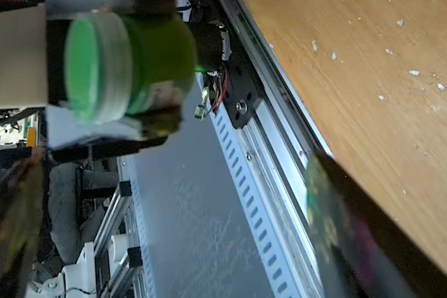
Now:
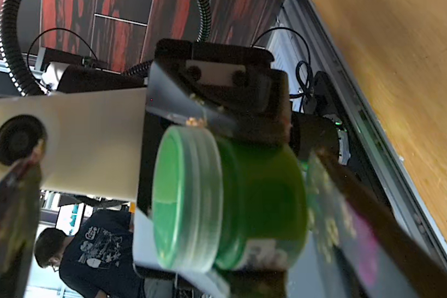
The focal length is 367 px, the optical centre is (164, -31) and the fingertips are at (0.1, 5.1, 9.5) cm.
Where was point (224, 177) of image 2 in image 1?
[130, 40]
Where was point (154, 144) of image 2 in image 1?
[60, 44]
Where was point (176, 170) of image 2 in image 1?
[88, 46]
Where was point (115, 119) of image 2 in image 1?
[16, 35]
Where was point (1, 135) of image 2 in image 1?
out of view
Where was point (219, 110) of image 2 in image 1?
out of view
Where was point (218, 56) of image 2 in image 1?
out of view
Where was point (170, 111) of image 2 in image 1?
[72, 12]
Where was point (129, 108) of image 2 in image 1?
[29, 23]
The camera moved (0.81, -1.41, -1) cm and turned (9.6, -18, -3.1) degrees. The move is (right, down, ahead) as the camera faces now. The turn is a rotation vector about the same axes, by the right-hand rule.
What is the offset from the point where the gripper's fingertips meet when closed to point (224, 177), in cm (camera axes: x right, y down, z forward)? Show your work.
Same point in image 1: (130, 40)
Lens distortion: small, but non-square pixels can throw off triangulation
Estimated depth ≈ 9.8 cm
Right of the camera ≈ 1.6 cm
Down from the camera ≈ 5.2 cm
Offset = (right, down, depth) − fingertips = (1.6, 5.2, 9.8) − (0.1, 5.1, 9.5) = (1.5, 0.1, 0.3) cm
Is that point where the fingertips would close? yes
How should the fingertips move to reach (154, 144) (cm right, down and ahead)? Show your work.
Same point in image 1: (60, 44)
Lens distortion: small, but non-square pixels can throw off triangulation
Estimated depth ≈ 16.8 cm
Right of the camera ≈ -0.5 cm
Down from the camera ≈ 7.5 cm
Offset = (right, down, depth) − fingertips = (-0.5, 7.5, 16.8) − (0.1, 5.1, 9.5) = (-0.6, 2.4, 7.3) cm
Is that point where the fingertips would close? no
